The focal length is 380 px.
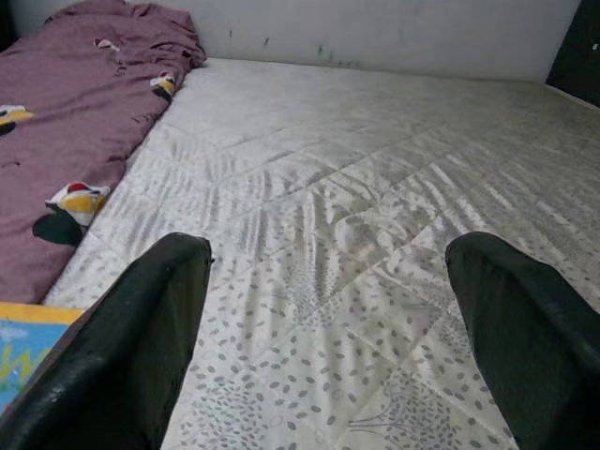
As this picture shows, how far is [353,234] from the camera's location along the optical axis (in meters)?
0.507

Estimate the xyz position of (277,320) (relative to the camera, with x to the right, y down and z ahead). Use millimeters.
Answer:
(-25, 96, 377)

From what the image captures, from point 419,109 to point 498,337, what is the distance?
3.307 feet

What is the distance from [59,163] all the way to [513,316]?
0.632 meters

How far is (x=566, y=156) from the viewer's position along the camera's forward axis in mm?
826

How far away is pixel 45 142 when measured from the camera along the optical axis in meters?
0.605

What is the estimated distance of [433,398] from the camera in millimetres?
322

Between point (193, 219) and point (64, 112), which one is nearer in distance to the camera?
point (193, 219)

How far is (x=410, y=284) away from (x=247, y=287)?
184 millimetres

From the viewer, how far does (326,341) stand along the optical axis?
36.1 centimetres

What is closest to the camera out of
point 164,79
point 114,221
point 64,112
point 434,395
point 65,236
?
point 434,395

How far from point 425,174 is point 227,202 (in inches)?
14.03

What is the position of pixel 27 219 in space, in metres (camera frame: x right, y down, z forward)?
(-0.315, -0.004, 0.435)

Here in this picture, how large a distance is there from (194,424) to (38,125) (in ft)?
2.024

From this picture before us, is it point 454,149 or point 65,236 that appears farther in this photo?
point 454,149

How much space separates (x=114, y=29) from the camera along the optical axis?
3.447ft

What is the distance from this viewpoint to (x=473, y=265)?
9.1 centimetres

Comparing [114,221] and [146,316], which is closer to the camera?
[146,316]

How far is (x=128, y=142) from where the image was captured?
0.654 m

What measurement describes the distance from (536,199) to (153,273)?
716 mm

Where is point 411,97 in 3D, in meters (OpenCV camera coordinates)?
(0.311, -0.356, 1.084)

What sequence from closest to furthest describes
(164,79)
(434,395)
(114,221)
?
(434,395) < (114,221) < (164,79)

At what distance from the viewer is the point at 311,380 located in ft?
1.071
